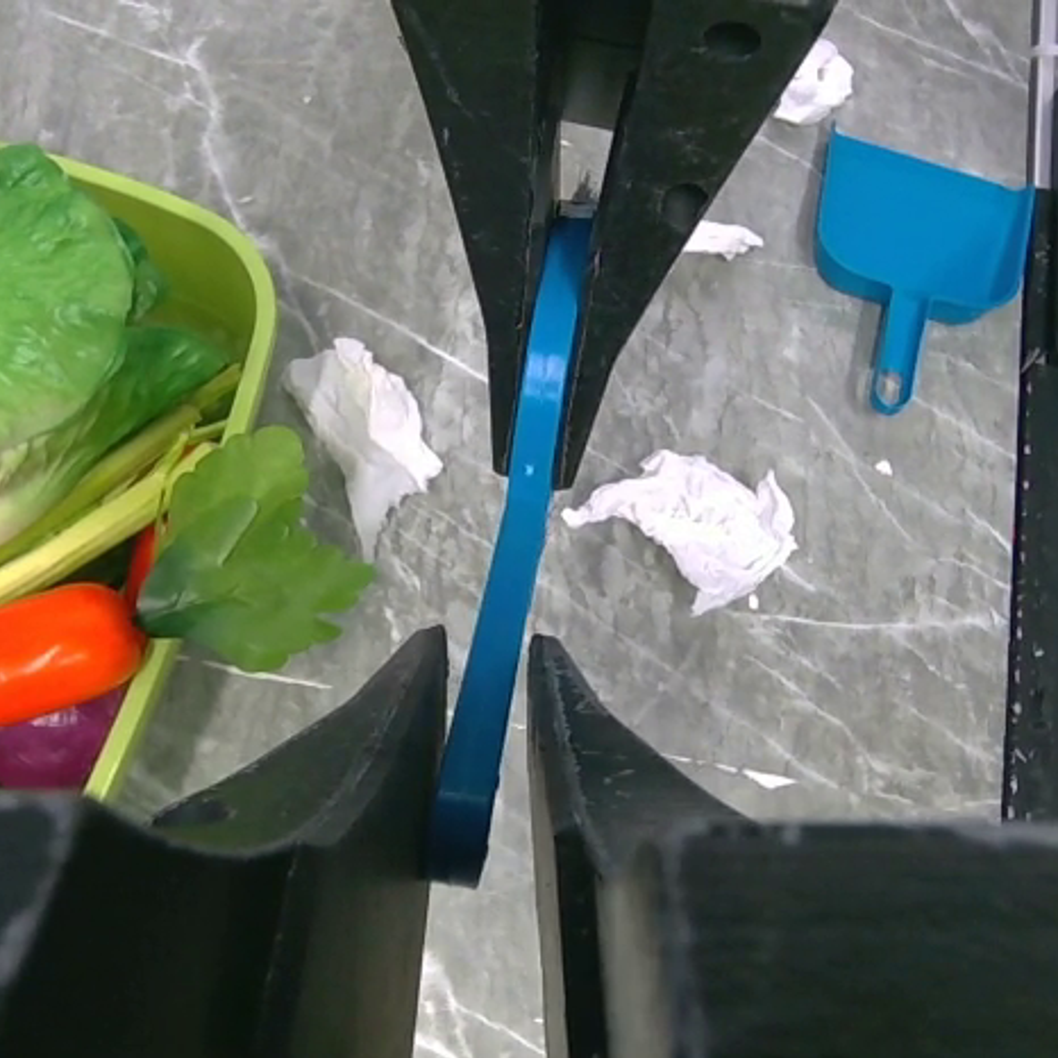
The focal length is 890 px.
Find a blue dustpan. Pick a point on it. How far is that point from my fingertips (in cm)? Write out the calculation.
Where the fingertips would meet: at (488, 656), depth ≈ 14.9 cm
Blue dustpan: at (922, 239), depth ≈ 51.1 cm
Ahead = object depth - fingertip depth = 51.1 - 14.9 = 36.2 cm
Right of the fingertips ≈ 23.7 cm
Down from the fingertips ≈ -19.8 cm
Distance = √(ahead² + right² + down²) = √(36.2² + 23.7² + (-19.8)²) = 47.6 cm
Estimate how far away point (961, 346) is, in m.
0.497
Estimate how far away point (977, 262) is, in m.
0.508
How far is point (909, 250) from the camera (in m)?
0.507
